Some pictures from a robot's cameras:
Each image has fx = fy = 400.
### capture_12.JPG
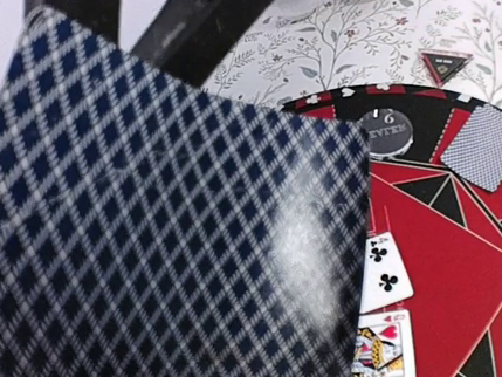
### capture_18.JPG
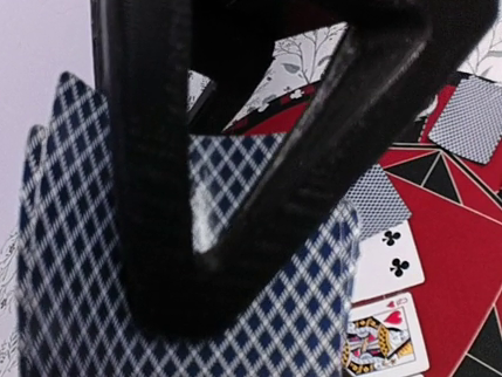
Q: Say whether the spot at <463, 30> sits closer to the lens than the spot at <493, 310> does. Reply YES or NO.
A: YES
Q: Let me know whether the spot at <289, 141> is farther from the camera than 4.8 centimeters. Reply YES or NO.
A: YES
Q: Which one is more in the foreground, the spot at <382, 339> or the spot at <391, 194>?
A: the spot at <382, 339>
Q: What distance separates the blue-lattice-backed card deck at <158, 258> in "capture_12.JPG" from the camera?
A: 5.1 centimeters
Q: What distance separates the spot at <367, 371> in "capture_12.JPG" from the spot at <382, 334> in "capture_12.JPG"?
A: 3.1 centimeters
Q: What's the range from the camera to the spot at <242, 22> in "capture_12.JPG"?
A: 7.0 centimeters
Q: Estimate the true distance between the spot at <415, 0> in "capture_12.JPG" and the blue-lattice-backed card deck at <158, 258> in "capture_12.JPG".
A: 58.4 centimeters
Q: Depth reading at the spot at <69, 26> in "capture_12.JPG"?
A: 4.3 centimeters
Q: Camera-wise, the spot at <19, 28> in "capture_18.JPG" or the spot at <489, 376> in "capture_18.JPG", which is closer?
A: the spot at <489, 376> in "capture_18.JPG"
